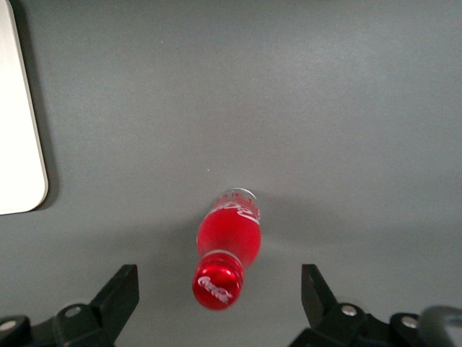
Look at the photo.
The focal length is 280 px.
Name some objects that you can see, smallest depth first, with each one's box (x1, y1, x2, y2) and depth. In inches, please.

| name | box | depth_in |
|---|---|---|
| red coca-cola bottle | [193, 188, 261, 310] | 7.6 |
| white rectangular board | [0, 0, 48, 215] | 13.1 |

